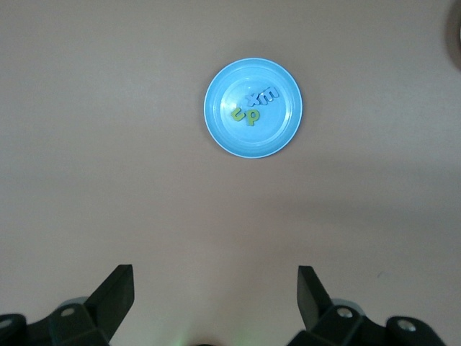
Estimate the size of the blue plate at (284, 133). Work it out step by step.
Real size ≈ 20.0 cm
Opposite edges: (253, 58), (253, 158)
Apparent size = 158 − 58 = 100 px
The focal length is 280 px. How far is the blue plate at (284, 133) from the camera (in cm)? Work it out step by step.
Distance from the camera = focal length × real size / apparent size = 280 × 20.0 / 100 = 56.0 cm
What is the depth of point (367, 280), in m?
0.646
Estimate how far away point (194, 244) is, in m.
0.654
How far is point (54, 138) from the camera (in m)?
0.626
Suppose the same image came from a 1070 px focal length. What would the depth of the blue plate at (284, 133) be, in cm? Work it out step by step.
Distance from the camera = focal length × real size / apparent size = 1070 × 20.0 / 100 = 214.0 cm
